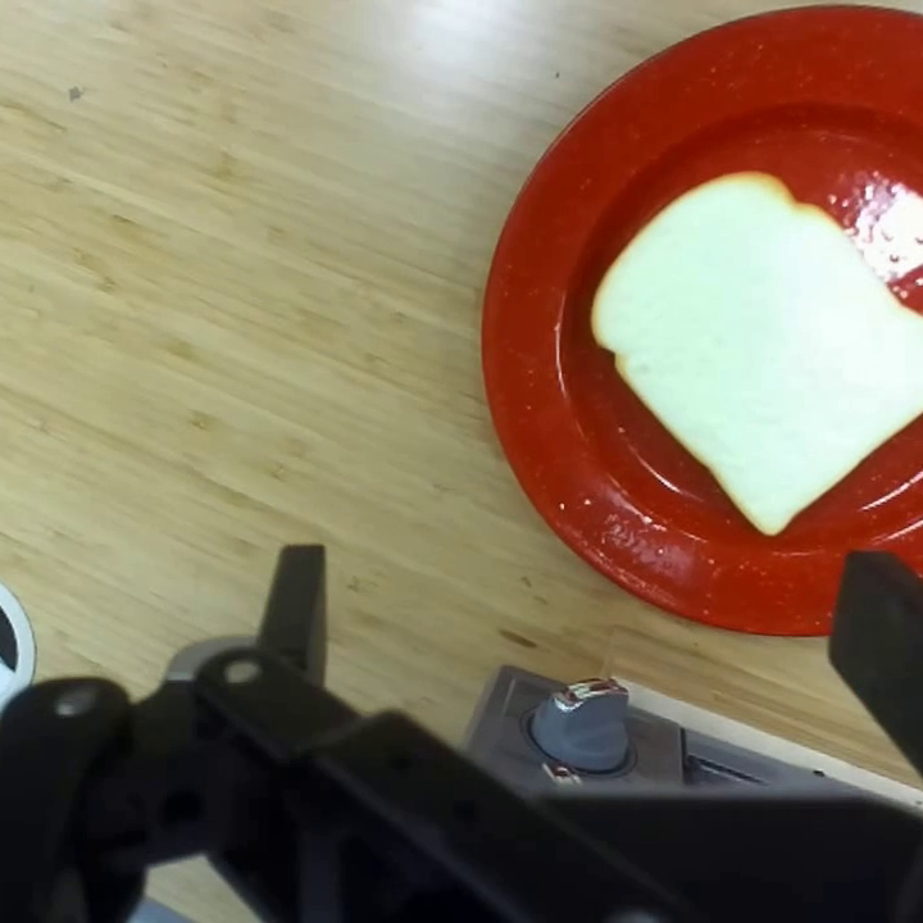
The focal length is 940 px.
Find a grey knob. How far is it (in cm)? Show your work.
Location: (574, 728)
Edges: (530, 726), (624, 726)
Apparent size = 624 - 530 = 94 px
True size ≈ 3.5 cm
Distance = focal length * true size / apparent size = 940 * 3.5 / 94 = 35.0 cm
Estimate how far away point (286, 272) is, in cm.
46.0
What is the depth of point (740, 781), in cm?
34.8
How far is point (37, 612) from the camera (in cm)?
53.6
